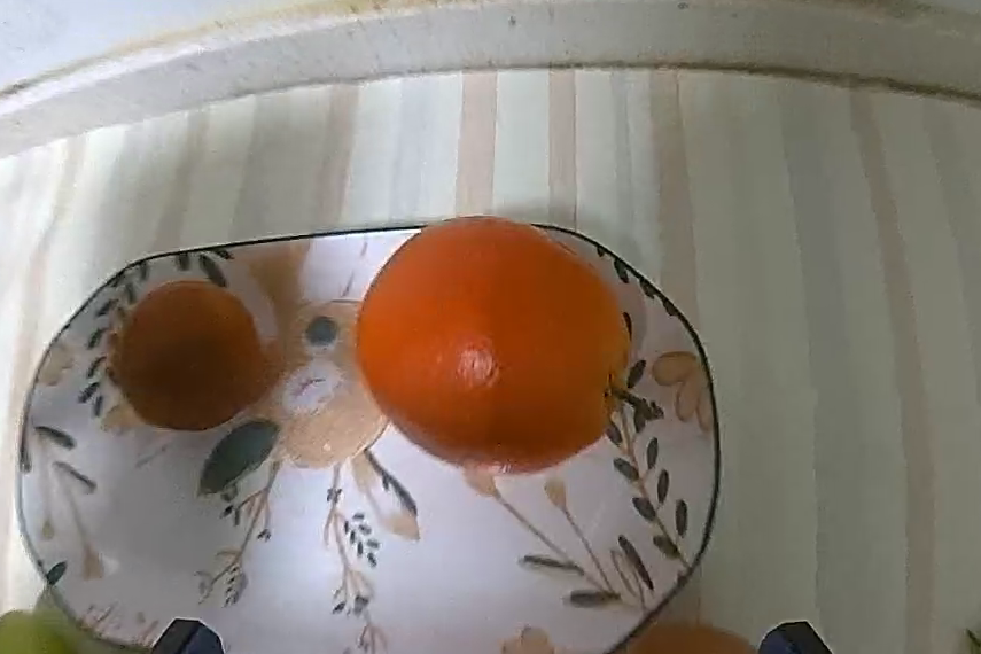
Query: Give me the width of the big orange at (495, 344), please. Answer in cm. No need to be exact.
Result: About 8cm.
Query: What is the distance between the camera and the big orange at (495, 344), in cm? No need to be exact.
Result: Roughly 19cm from the viewpoint.
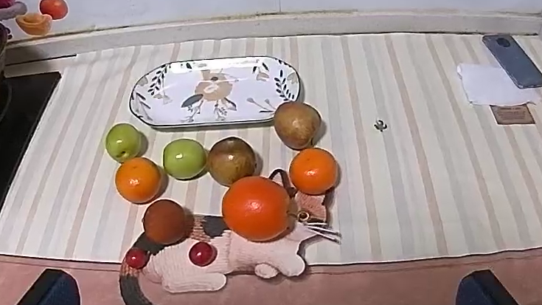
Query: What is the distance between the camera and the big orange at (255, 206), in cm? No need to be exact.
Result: Roughly 52cm from the viewpoint.
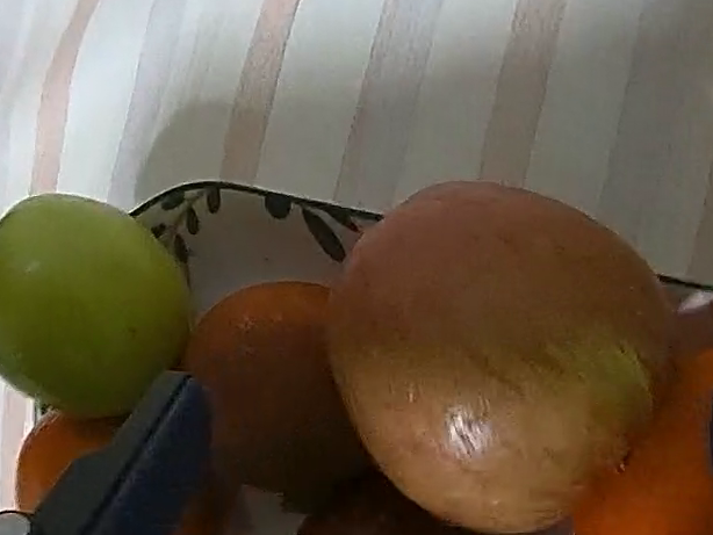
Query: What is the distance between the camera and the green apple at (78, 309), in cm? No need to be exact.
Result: Roughly 15cm from the viewpoint.
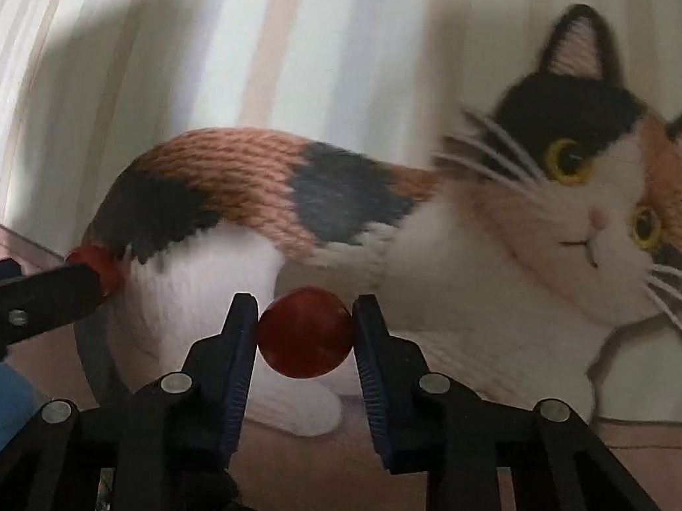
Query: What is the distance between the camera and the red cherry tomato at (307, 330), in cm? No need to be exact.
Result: Roughly 10cm from the viewpoint.
